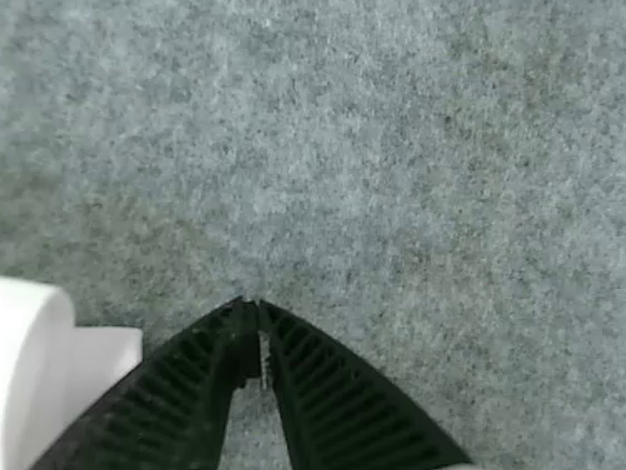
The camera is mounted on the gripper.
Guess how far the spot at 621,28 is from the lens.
~15.4 centimetres
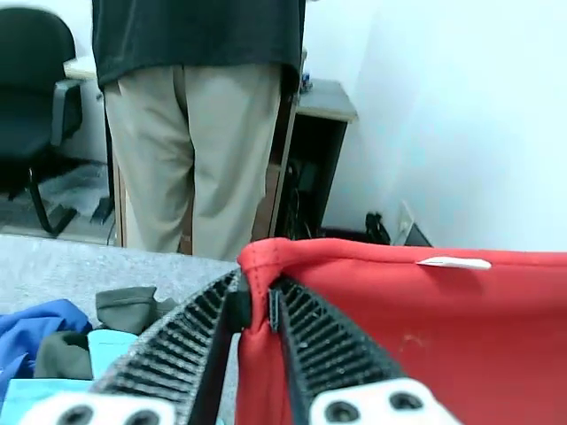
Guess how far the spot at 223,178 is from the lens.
~79.0 centimetres
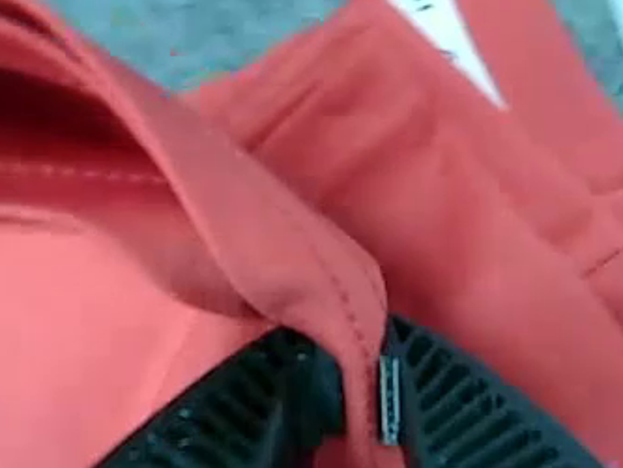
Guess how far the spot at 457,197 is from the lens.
~15.2 centimetres
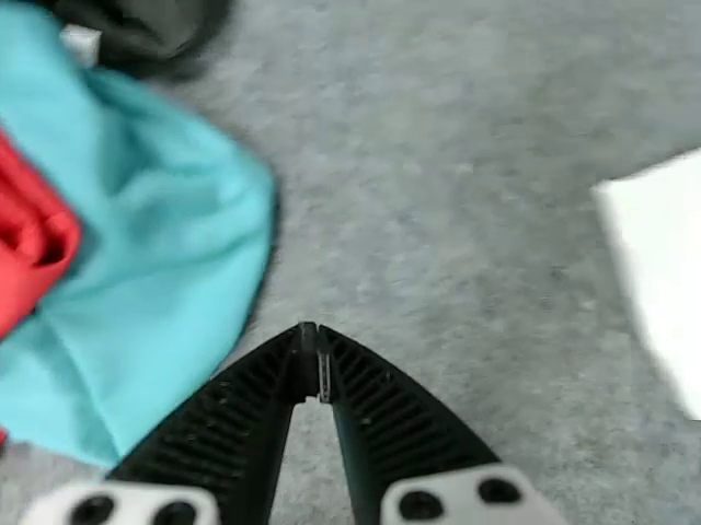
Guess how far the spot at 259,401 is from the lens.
~10.1 centimetres
